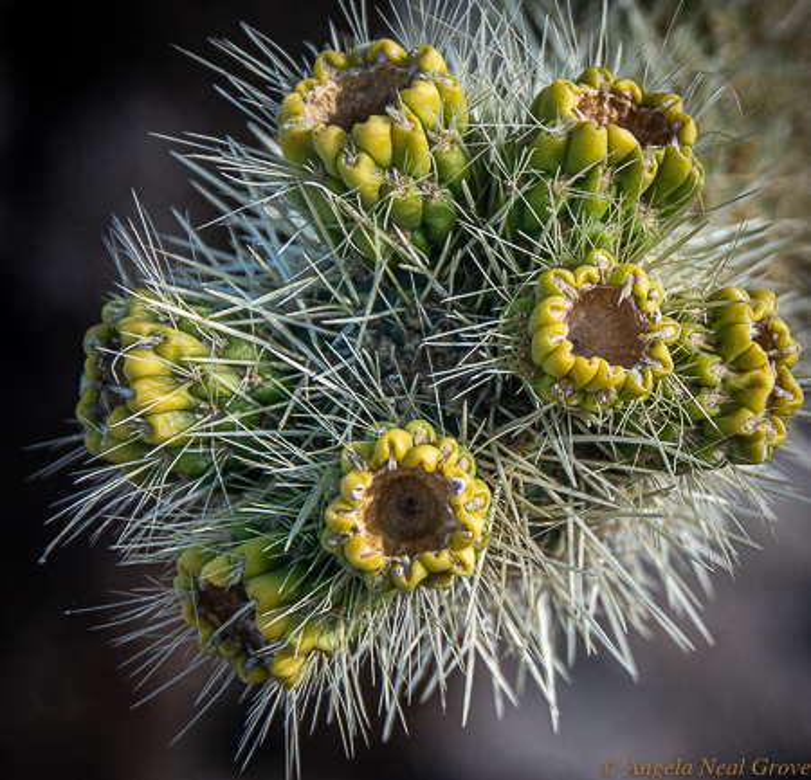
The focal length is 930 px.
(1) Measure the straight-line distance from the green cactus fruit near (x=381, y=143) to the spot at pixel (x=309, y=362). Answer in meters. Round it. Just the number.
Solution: 0.03
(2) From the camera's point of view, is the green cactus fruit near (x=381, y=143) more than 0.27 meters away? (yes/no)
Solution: No
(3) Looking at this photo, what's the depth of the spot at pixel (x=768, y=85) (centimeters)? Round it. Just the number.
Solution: 15
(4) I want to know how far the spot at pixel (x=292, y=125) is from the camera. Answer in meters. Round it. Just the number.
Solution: 0.11
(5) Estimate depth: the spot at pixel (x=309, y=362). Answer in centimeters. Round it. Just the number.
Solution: 13
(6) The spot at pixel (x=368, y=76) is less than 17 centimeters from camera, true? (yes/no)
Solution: Yes
